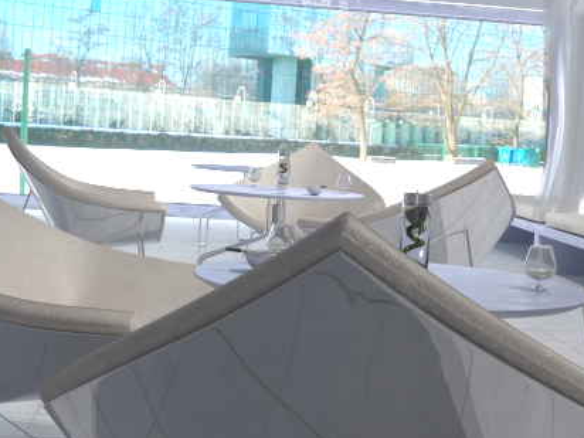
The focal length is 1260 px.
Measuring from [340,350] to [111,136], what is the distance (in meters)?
11.3

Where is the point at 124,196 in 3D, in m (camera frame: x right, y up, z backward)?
(-0.83, 0.12, -6.35)

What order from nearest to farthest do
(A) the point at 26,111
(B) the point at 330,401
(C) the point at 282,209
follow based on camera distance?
(B) the point at 330,401
(C) the point at 282,209
(A) the point at 26,111

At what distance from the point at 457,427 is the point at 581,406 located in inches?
5.3

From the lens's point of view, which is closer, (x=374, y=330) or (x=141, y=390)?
(x=374, y=330)

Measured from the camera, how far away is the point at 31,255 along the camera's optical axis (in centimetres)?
315

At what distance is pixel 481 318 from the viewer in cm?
129

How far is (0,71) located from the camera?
1225 centimetres

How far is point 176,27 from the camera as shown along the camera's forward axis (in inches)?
486

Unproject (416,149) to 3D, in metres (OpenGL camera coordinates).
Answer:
(1.26, 0.70, -12.65)

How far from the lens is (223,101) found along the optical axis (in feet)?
40.8

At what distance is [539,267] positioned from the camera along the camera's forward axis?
2.58 m

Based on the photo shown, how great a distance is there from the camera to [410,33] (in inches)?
494

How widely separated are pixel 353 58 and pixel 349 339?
11377 mm

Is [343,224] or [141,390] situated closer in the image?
[343,224]

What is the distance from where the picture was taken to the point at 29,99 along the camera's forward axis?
40.3 feet

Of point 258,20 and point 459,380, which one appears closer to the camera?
point 459,380

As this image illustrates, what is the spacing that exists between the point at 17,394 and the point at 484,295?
3.25 ft

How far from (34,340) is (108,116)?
10.1 metres

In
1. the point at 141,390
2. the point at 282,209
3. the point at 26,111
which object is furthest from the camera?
the point at 26,111

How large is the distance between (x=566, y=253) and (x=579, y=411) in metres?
6.91

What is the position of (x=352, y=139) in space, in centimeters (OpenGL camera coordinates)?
(61, 80, -1259)

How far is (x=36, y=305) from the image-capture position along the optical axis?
2443 mm
